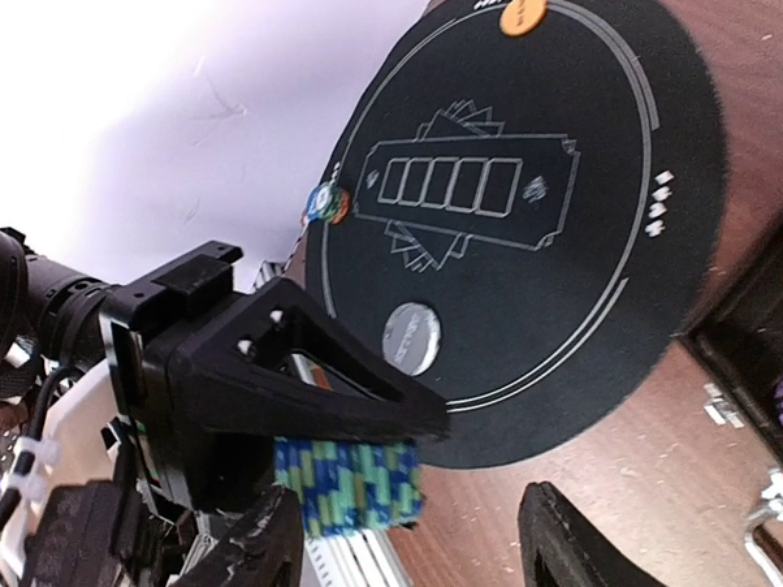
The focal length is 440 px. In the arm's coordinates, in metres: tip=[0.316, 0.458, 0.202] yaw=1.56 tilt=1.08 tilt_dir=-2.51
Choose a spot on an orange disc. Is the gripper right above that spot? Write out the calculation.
Orange disc: at (523, 12)
Going straight down, the gripper lands at: (659, 445)
Error right in the image ≈ -0.021 m
Error up in the image ≈ 0.360 m
Image right, in the arm's axes = (cos(yaw), sin(yaw)) = (cos(1.56), sin(1.56)) = (0.011, 1.000)
Image up, in the arm's axes = (-sin(yaw), cos(yaw)) = (-1.000, 0.011)
Move = error right * image right + error up * image up = -0.021 * (0.011, 1.000) + 0.360 * (-1.000, 0.011) = (-0.360, -0.017) m
Target = tip + move = (0.316, 0.458) + (-0.360, -0.017) = (-0.044, 0.441) m
Distance to move = sqrt((-0.360)^2 + (-0.017)^2) = 0.360 m
Lined up (within 0.02 m)? 0.360 >= 0.02, so no
